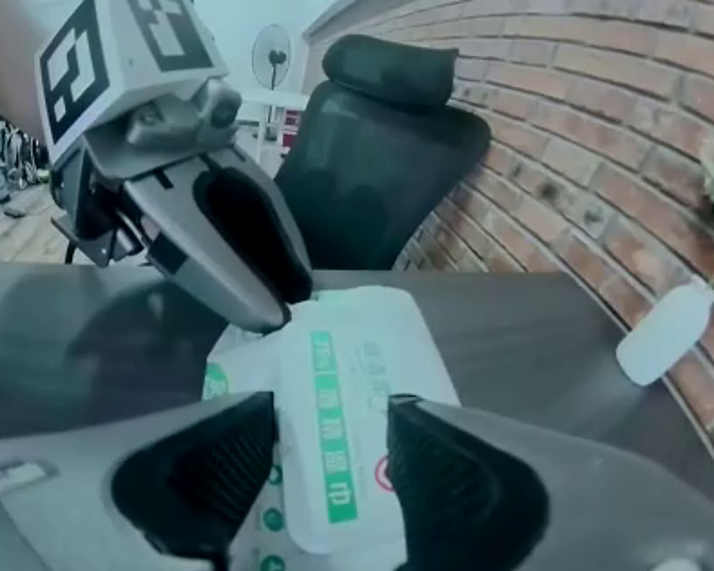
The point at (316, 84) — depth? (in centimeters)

I'd estimate 235.3 cm.

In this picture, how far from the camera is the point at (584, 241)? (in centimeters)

About 37.7 cm from the camera.

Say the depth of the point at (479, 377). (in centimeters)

I'd estimate 20.2 cm.

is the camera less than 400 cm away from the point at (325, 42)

yep

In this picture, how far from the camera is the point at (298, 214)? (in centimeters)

Looks like 70.3 cm.

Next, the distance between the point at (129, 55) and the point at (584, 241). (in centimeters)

The distance is about 55.5 cm.

